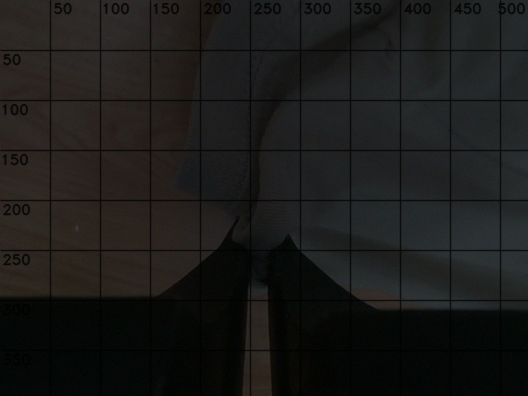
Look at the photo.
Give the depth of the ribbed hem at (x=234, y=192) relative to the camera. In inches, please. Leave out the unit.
5
